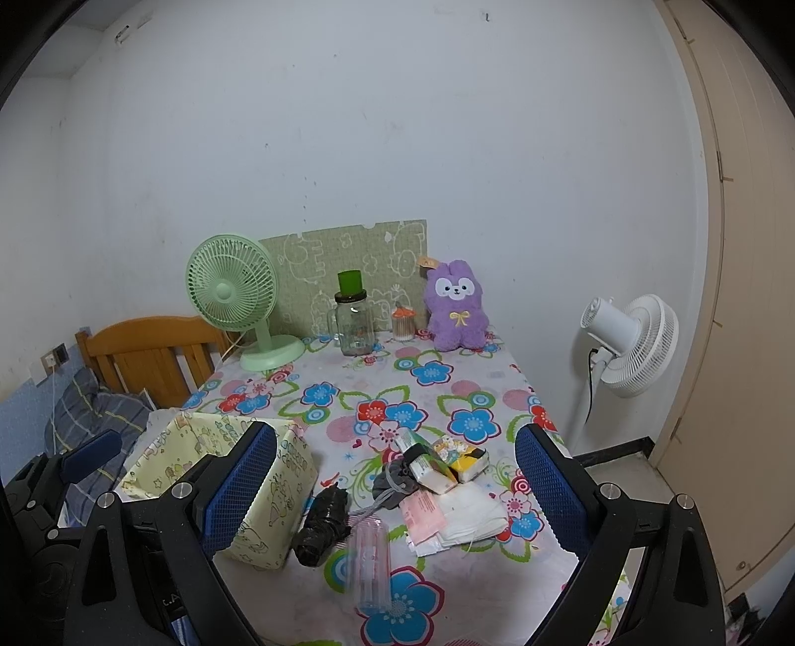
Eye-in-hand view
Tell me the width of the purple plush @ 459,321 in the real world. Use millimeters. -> About 122 mm.
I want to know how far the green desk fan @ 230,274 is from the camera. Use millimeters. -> About 536 mm.
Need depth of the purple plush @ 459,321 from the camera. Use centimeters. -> About 66.0 cm.
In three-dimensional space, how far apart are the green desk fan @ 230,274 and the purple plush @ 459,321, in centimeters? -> About 49.4 cm.
